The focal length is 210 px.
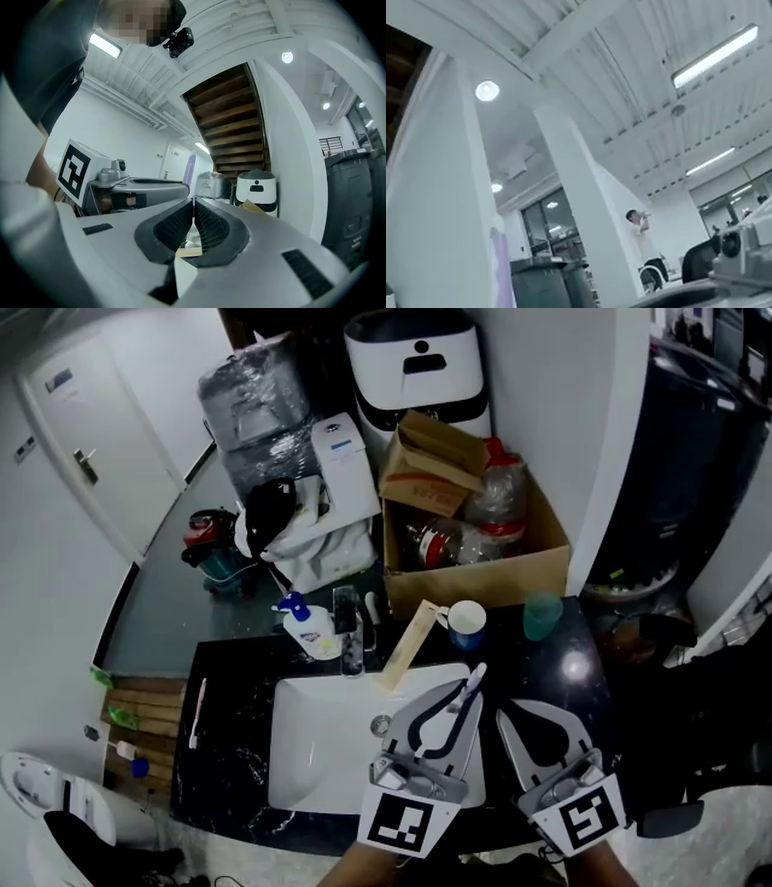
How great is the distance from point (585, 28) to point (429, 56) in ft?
3.641

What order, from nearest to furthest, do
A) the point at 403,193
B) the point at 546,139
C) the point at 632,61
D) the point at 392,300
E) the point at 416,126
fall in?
the point at 392,300 < the point at 403,193 < the point at 416,126 < the point at 546,139 < the point at 632,61

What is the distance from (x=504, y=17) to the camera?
1.467 metres

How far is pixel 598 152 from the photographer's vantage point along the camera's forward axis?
338.2 centimetres

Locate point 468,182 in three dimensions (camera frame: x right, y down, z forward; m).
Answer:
(-0.428, 0.100, 0.770)

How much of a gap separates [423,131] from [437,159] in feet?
1.338

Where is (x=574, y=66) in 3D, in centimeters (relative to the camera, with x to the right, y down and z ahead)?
(-1.6, -82.8, 210.8)

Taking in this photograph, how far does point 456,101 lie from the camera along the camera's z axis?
104.4cm

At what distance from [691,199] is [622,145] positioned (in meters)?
2.916

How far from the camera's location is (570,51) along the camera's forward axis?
1.972 meters

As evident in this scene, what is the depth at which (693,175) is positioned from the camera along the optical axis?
5.164 metres

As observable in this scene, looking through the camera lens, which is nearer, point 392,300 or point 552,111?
point 392,300

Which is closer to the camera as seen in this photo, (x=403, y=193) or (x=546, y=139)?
(x=403, y=193)

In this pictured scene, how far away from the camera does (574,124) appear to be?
1849 millimetres

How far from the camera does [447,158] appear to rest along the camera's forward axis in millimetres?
916

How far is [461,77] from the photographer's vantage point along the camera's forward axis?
116.2 cm

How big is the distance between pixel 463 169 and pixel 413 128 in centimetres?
94.4

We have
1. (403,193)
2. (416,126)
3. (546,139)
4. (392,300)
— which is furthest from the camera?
(546,139)

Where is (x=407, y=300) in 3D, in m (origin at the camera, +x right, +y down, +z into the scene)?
(-0.908, 0.800, 0.734)

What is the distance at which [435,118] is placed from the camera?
44.94 inches

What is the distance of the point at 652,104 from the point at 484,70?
2233mm

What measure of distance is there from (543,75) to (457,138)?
128.1cm

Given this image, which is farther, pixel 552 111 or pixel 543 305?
pixel 552 111
